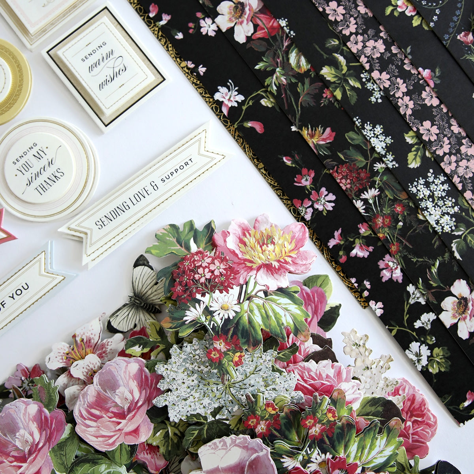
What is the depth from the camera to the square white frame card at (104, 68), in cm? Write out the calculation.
Edges: (71, 28), (134, 108)
Actual span parallel to the image plane ≈ 4.9 cm
Span in pixels = √((134 − 71)² + (108 − 28)²) = 102 px
Focal length ≈ 780 px
Distance = focal length × actual span ÷ span in pixels = 780 × 4.9 ÷ 102 = 37.5 cm
